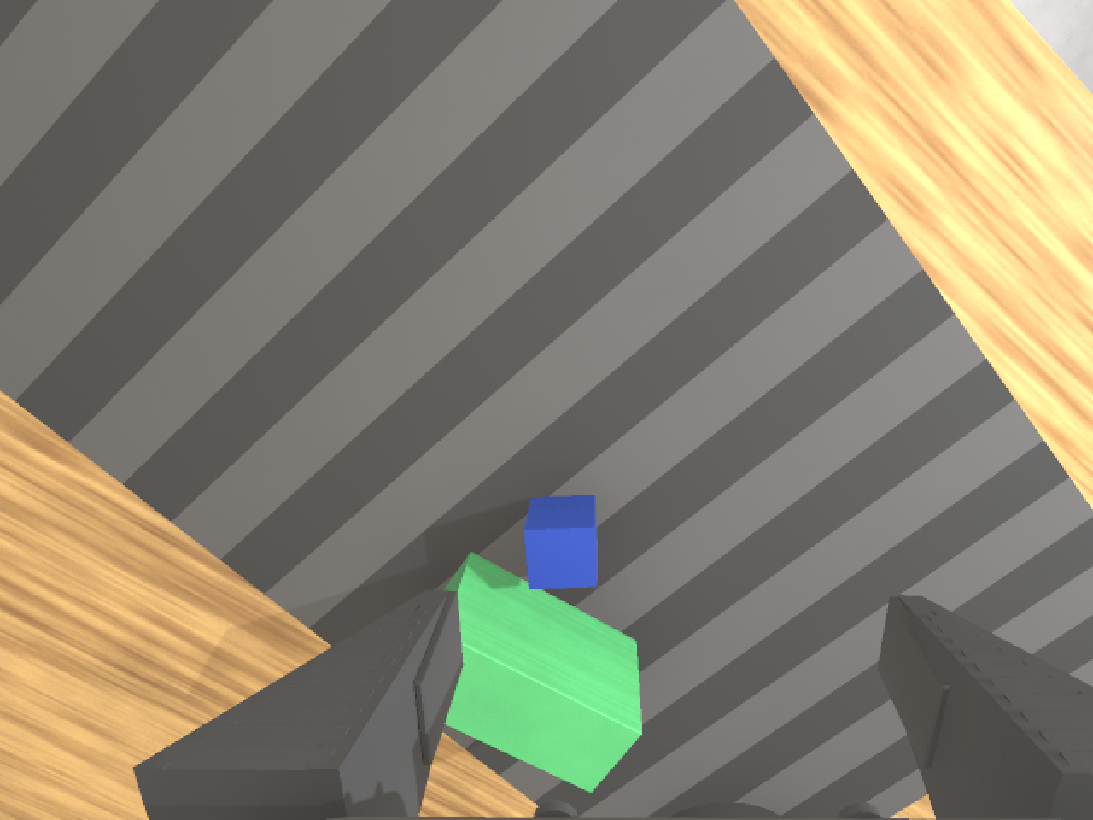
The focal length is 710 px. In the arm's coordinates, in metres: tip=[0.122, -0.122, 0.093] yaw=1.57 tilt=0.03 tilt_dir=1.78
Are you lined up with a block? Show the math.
Block: at (562, 542)
Spot straight below the gripper: (639, 392)
Gap right in the picture ≈ -0.029 m
Gap up in the picture ≈ -0.050 m
Picture right, in the arm's axes = (cos(yaw), sin(yaw)) = (cos(1.57), sin(1.57)) = (0.001, 1.000)
Picture up, in the arm's axes = (-sin(yaw), cos(yaw)) = (-1.000, 0.001)
Move = gap right × picture right + gap up × picture up = -0.029 × (0.001, 1.000) + (-0.050) × (-1.000, 0.001) = (0.050, -0.029) m
Goal = tip + move = (0.122, -0.122) + (0.050, -0.029) = (0.172, -0.151) m
Length of the move = √(0.050² + (-0.029)²) = 0.058 m
Lined up (within 0.02 m)? 0.058 ≥ 0.02, so no
